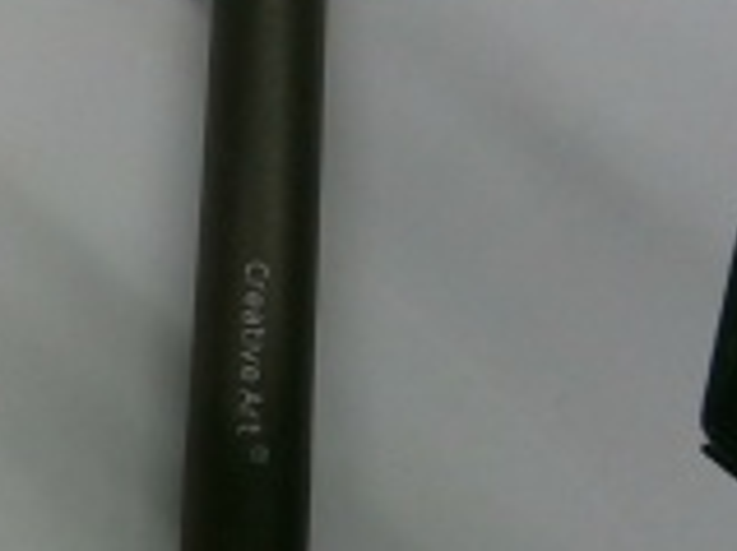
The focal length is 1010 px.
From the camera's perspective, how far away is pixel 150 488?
158 millimetres

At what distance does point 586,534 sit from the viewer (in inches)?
7.08

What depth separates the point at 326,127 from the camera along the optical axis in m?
0.171

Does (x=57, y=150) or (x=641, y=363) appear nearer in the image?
(x=57, y=150)

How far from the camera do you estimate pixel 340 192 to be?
171 mm

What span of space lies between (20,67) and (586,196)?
0.098 m

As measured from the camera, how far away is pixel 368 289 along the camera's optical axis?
0.171 meters

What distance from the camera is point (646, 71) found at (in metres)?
0.190

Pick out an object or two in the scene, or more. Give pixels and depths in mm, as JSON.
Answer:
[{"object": "black comb", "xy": [261, 122], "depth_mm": 150}]

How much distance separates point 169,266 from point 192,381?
24 mm

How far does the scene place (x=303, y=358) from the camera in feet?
0.482

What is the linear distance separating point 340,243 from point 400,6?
0.140 ft

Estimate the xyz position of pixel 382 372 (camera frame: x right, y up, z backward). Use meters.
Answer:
(0.001, -0.016, -0.171)

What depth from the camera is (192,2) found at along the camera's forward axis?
0.165m

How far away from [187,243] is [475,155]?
5.2 centimetres

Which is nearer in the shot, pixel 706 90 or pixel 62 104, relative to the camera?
pixel 62 104

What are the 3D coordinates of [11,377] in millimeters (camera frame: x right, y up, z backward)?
(-56, -16, -152)
